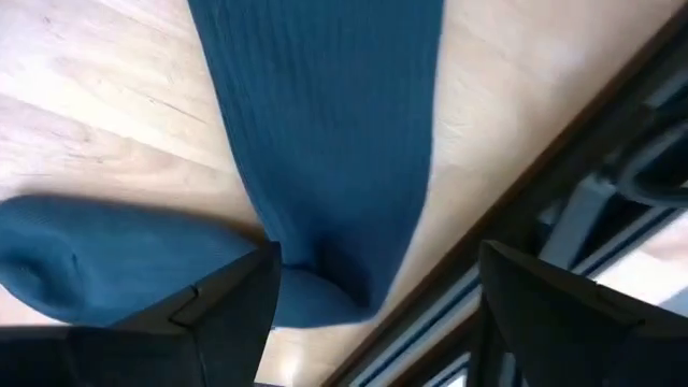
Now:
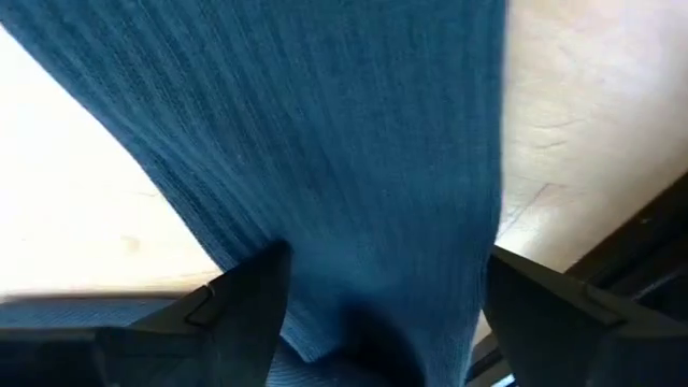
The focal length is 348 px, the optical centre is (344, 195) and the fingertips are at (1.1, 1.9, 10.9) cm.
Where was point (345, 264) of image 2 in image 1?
[323, 192]
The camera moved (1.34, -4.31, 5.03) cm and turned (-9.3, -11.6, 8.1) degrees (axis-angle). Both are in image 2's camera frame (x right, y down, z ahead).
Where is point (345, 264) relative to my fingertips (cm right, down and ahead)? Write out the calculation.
Same point in image 1: (323, 192)
Lens distortion: small
With the camera's turn undone = (323, 192) rotated by (9.3, 11.6, -8.1) degrees = (390, 133)
Parallax in y = 133 - 264 = -131 px
Pixels from centre = 133 - 195 = -62 px
Depth = (focal length * move down - pixels from centre * move ahead) / parallax = (348 * (-4.31) - (-62) * 5.03) / (-131) = (-1499.88 - (-311.86)) / (-131) = -1188.02 / (-131) = 9.1 cm
Right of the camera = (x - centre x) * depth / focal length = (345 - 344) * 9.1 / 348 = 0.0 cm
Down from the camera = (y - centre y) * depth / focal length = (264 - 195) * 9.1 / 348 = 1.8 cm
Offset = (right, down, depth) - fingertips = (0.0, 1.8, 9.1) - (1.1, 1.9, 10.9) = (-1.1, -0.1, -1.8) cm
If I closed now, would that point be between the fingertips? yes
